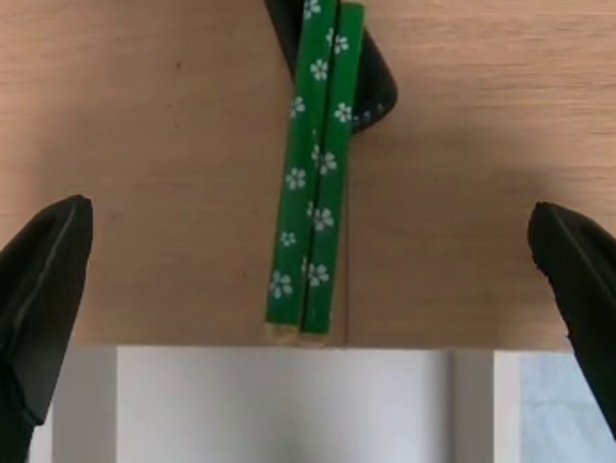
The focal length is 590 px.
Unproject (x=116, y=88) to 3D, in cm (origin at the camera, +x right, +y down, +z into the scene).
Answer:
(-5.1, -3.8, 15.3)

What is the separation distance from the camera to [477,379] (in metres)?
0.45

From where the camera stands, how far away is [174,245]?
0.15 meters

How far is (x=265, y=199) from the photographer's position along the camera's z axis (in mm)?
150

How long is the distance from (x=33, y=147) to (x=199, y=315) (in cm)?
6.3

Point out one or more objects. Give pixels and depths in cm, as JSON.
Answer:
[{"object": "green-ended chopsticks", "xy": [318, 124], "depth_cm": 13.3}]

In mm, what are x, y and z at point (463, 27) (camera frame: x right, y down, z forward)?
(41, -53, 155)

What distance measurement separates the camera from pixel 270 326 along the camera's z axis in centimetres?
13.1

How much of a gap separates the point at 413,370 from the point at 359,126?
424 millimetres

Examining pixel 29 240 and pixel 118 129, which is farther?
pixel 118 129

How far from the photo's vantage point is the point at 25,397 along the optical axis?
86mm

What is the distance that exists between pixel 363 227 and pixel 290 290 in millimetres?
31

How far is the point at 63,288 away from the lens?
105mm

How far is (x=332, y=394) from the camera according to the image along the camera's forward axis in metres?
0.53

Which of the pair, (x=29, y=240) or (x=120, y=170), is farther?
(x=120, y=170)

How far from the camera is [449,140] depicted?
152 mm

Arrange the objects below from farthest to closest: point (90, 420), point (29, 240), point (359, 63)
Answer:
1. point (90, 420)
2. point (359, 63)
3. point (29, 240)
